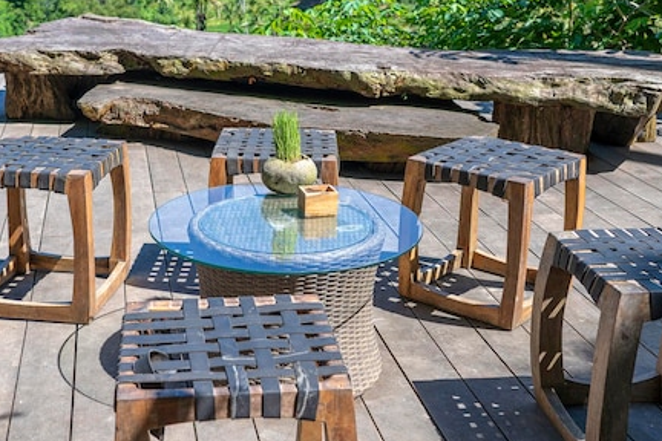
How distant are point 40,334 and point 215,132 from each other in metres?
2.02

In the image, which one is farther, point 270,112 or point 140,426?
point 270,112

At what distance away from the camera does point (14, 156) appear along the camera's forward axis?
8.73 ft

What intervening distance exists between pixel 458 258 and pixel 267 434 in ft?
4.15

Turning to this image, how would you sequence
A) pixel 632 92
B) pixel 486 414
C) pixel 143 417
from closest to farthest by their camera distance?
pixel 143 417, pixel 486 414, pixel 632 92

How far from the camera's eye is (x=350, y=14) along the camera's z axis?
6.96m

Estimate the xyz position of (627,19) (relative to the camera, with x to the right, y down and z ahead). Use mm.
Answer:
(2030, -1383, 6078)

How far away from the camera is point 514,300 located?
2644 mm

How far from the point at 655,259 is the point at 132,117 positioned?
123 inches

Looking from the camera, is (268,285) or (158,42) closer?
(268,285)

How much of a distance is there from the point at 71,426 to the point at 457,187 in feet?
8.04

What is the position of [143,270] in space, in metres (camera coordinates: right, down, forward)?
(-0.65, 0.17, 3.02)

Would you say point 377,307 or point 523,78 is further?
point 523,78

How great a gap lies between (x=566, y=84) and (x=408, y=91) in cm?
75

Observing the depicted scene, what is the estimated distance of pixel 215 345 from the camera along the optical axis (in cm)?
161

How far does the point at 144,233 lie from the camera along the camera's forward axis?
11.1 feet

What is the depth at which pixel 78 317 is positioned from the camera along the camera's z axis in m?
2.58

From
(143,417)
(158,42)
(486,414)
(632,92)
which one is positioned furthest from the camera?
(158,42)

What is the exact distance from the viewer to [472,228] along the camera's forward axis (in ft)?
10.3

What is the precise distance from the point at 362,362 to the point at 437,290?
2.14ft

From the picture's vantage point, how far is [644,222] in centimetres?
369

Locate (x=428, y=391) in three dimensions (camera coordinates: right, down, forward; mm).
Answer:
(251, 442, 2311)

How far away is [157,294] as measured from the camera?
281 centimetres
